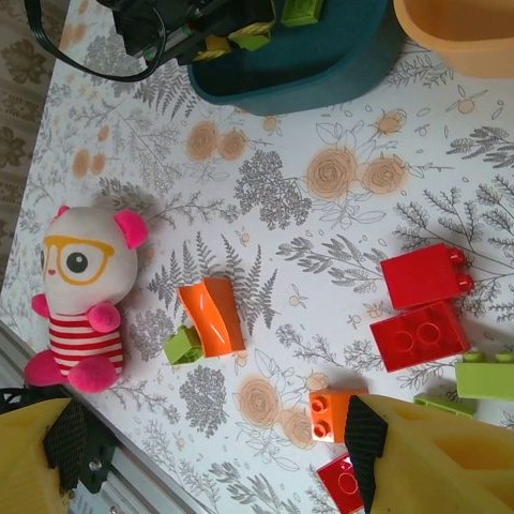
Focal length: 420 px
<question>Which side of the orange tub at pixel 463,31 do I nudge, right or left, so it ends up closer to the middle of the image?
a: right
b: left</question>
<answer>a</answer>
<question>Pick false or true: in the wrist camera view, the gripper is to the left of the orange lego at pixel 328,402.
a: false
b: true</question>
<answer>b</answer>
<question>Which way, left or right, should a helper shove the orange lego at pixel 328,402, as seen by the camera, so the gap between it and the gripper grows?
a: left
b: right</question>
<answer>b</answer>
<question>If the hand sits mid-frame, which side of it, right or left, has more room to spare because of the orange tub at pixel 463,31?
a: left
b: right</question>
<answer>a</answer>
